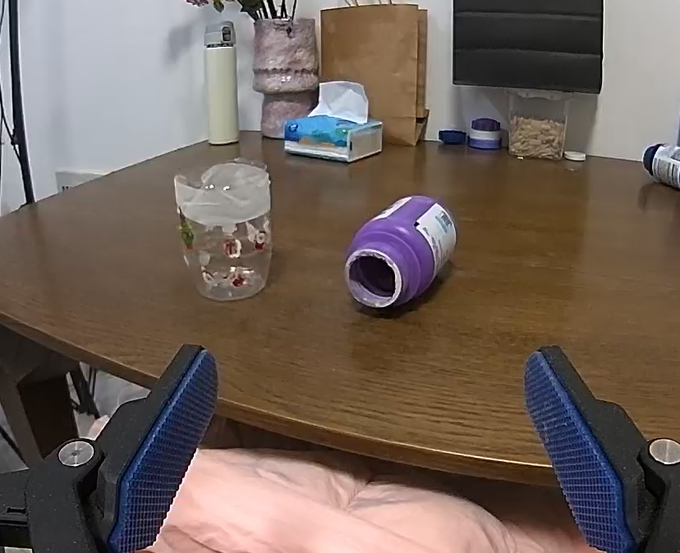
> Compared to the purple cup at (400, 254), how much farther from the lens is the flower vase at (283, 75)? Measure in centimeters. Return JSON.
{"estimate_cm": 58.1}
> Find the distance between the tissue box at (333, 136) and the camera. Measure in centimeters. Return JSON.
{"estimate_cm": 77.2}
> distance from camera to point (346, 302)? Measure in centimeters. Return JSON.
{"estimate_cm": 37.5}
> Tell me if the brown table at (584, 314) is farther away than point (402, 29). Return JSON.
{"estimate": false}
